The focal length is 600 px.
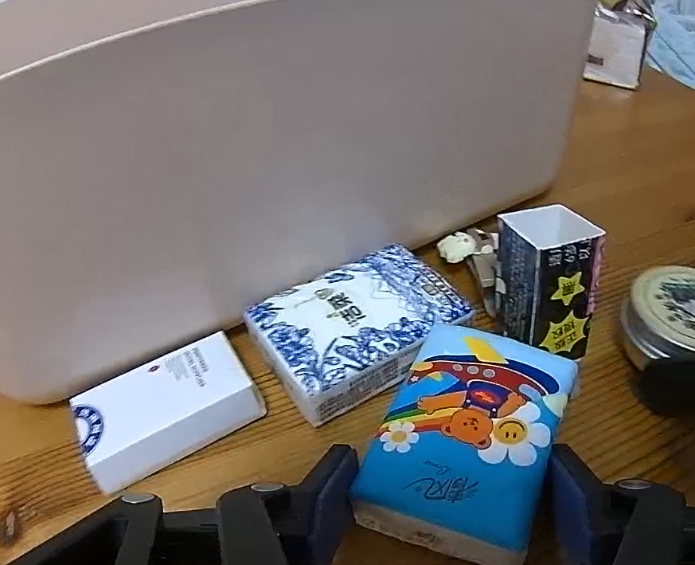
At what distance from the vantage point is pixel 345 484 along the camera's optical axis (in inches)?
5.14

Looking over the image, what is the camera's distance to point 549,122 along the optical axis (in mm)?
232

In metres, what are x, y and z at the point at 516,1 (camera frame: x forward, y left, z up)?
(0.179, -0.053, 0.096)

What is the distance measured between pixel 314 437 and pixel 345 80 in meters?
0.108

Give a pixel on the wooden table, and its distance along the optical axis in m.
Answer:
(653,176), 0.291 m

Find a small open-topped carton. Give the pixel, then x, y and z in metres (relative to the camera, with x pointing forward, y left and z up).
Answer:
(553, 284), at (0.171, -0.062, 0.000)

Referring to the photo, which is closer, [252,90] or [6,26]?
[252,90]

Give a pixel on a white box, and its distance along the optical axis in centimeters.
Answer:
(167,409), 17.6 centimeters

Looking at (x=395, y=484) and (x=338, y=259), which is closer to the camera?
(x=395, y=484)

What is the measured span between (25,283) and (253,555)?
11.8 cm

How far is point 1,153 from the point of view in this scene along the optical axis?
13.0 centimetres

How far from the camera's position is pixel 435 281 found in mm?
200

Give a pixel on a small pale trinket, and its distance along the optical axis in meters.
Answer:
(468, 248), 0.225 meters

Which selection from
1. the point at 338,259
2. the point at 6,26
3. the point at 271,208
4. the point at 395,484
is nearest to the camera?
the point at 395,484

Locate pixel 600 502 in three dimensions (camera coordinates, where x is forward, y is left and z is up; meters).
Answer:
(0.099, -0.047, -0.042)

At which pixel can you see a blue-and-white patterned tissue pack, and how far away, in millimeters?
[357, 331], 185 millimeters

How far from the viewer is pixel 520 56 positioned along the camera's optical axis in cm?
19.8

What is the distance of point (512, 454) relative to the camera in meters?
0.133

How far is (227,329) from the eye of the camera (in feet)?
0.726

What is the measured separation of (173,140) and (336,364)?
80 millimetres

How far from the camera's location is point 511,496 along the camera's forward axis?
0.127 m

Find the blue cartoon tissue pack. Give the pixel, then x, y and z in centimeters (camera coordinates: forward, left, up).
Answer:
(466,436), at (13.8, -2.8, -3.7)
